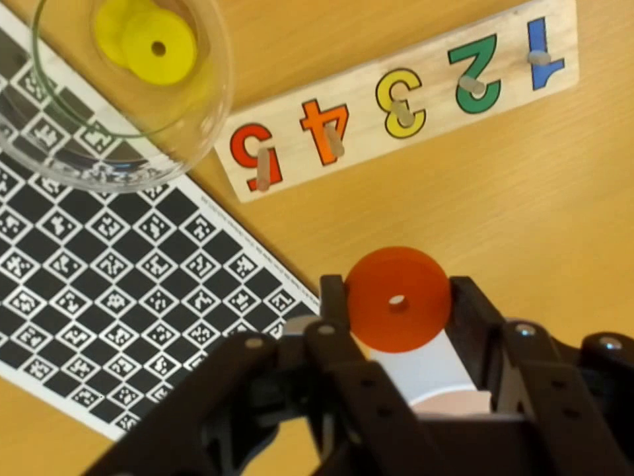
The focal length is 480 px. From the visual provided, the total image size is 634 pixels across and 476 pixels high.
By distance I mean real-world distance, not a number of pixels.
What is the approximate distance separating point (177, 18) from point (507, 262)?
277 mm

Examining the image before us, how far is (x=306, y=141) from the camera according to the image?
287mm

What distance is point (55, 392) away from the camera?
0.350 m

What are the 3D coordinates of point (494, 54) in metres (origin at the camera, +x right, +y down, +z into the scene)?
(0.100, -0.103, 0.276)

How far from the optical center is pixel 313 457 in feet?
1.460

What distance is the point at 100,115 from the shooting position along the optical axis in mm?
272

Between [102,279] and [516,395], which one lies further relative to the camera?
[102,279]

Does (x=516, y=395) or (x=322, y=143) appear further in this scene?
(x=322, y=143)

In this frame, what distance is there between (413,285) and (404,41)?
171 mm

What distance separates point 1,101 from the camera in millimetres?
260

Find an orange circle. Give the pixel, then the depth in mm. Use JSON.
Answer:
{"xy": [397, 327], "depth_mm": 170}

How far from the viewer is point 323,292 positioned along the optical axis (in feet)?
0.503

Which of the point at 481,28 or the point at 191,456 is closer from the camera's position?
the point at 191,456

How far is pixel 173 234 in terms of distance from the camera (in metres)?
0.310

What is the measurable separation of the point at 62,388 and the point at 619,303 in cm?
43.7

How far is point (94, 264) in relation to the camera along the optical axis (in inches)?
12.24

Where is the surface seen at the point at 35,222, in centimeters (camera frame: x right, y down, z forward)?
(-17.1, -0.9, 29.3)

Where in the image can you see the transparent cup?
[223, 79]

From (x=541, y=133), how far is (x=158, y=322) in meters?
0.286
